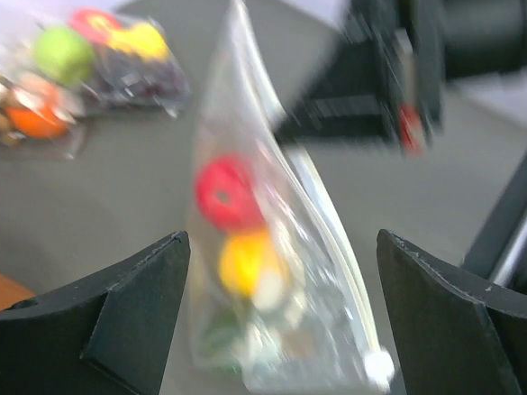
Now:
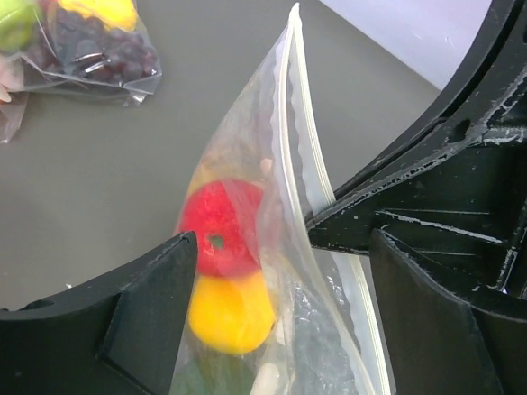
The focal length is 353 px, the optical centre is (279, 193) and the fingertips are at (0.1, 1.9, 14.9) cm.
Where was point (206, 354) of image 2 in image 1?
[237, 303]
